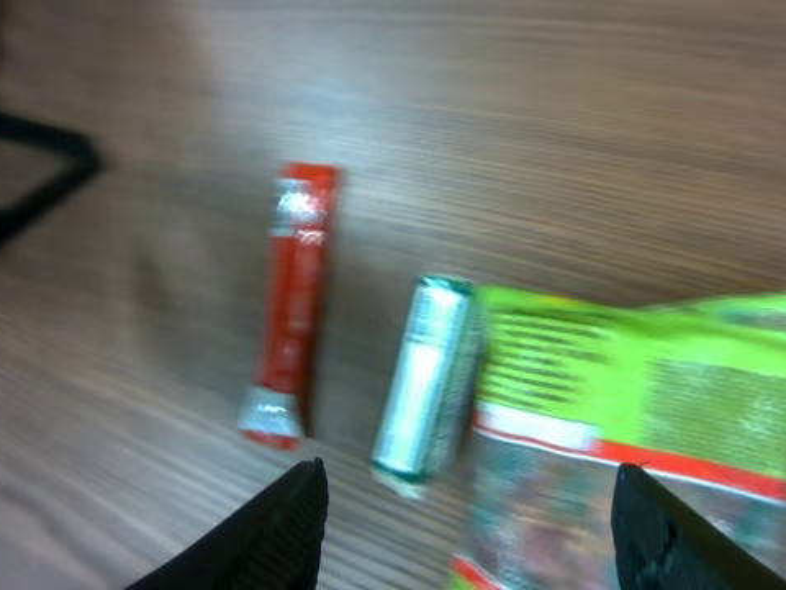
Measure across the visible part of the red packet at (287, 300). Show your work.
Actual size ≈ 15.4 cm
Edges: (271, 445), (304, 164)
Size in the image = √((304 − 271)² + (445 − 164)²) = 283 px
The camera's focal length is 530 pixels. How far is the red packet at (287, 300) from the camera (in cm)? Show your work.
Distance from the camera = focal length × actual size ÷ size in the image = 530 × 15.4 ÷ 283 = 28.8 cm
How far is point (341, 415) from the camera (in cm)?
28.4
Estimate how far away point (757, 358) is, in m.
0.211
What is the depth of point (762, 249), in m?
0.227
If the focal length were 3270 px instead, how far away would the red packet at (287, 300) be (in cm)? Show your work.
Distance from the camera = focal length × actual size ÷ size in the image = 3270 × 15.4 ÷ 283 = 177.9 cm
